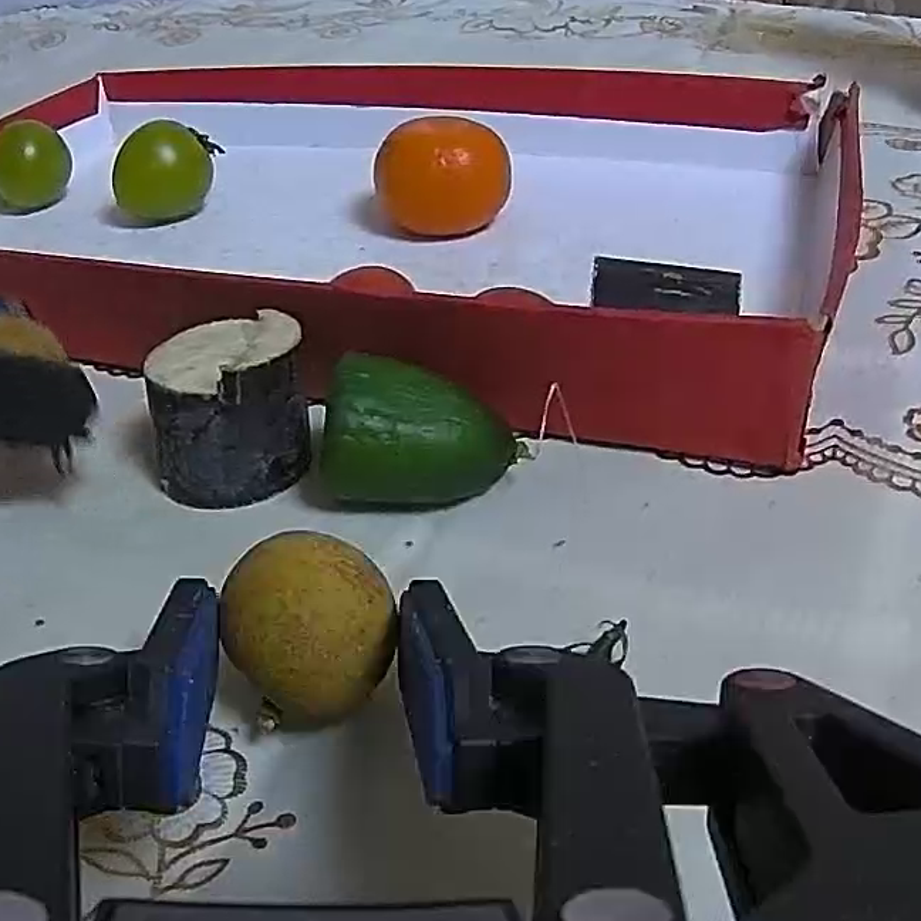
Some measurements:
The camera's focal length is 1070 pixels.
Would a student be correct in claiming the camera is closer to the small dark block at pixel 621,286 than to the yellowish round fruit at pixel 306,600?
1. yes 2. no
2
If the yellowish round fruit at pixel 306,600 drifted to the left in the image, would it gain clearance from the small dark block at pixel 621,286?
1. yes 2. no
1
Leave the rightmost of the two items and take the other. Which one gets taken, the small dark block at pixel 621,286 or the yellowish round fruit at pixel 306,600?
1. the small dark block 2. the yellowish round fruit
2
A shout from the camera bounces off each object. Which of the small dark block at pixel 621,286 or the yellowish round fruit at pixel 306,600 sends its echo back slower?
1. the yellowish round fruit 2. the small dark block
2
